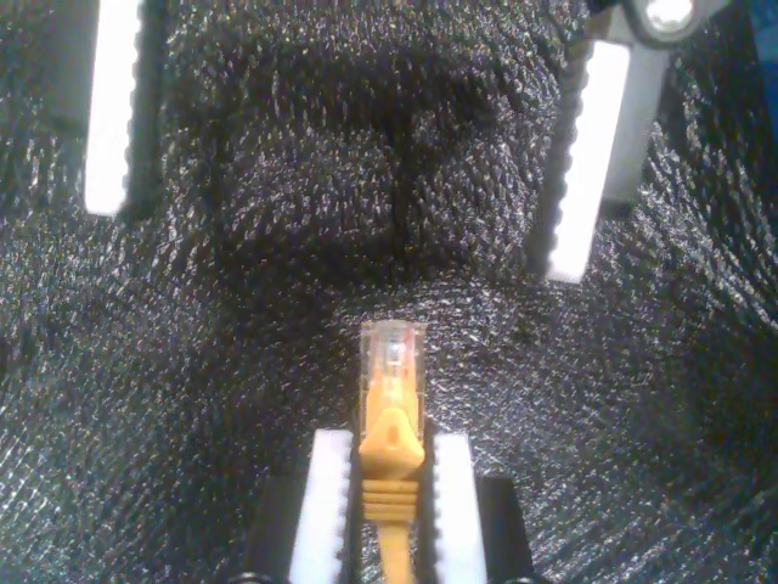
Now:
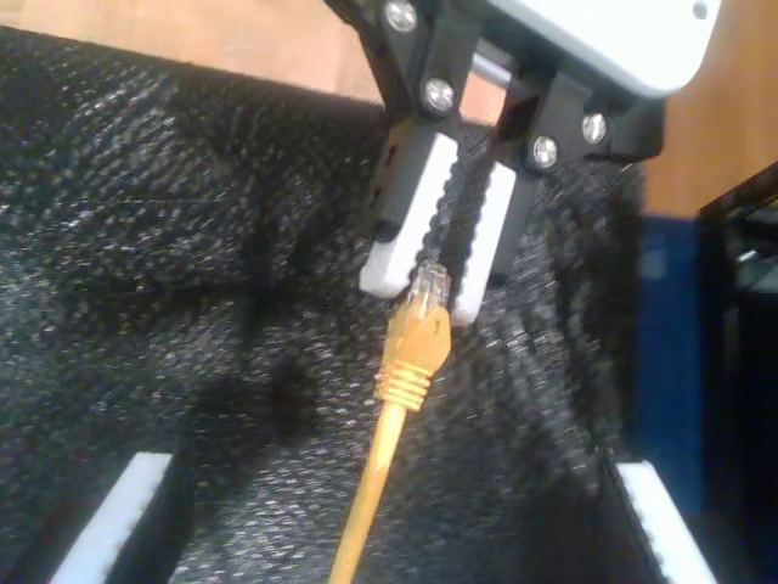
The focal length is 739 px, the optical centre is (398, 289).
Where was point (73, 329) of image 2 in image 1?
[143, 285]
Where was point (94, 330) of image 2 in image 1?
[164, 281]
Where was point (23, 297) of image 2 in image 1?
[85, 267]
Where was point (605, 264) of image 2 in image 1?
[714, 43]
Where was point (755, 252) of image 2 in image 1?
out of view
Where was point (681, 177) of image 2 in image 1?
out of view
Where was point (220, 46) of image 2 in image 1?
out of view
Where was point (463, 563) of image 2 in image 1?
[625, 426]
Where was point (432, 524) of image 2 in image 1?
[578, 393]
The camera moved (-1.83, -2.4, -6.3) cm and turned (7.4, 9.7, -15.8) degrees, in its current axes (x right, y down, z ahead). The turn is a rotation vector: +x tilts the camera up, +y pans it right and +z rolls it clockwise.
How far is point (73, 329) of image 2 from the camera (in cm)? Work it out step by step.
In image 1: (143, 285)
Lens distortion: small
Corrected for the turn = (143, 285) rotated by (-7.4, -9.7, 15.8) degrees = (-8, 290)
Shift in x = -8 - 73 = -81 px
Pixels from centre = -8 - 398 = -406 px
Depth = (focal length × move right - pixels from centre × move ahead) / shift = (739 × (-1.83) - (-406) × (-6.3)) / (-81) = (-1352.37 - 2557.8) / (-81) = -3910.17 / (-81) = 48.3 cm
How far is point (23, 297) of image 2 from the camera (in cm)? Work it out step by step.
In image 1: (85, 267)
Lens distortion: small
Corrected for the turn = (85, 267) rotated by (-7.4, -9.7, 15.8) degrees = (-66, 254)
Shift in x = -66 - 23 = -89 px
Pixels from centre = -66 - 398 = -464 px
Depth = (focal length × move right - pixels from centre × move ahead) / shift = (739 × (-1.83) - (-464) × (-6.3)) / (-89) = (-1352.37 - 2923.2) / (-89) = -4275.57 / (-89) = 48.0 cm
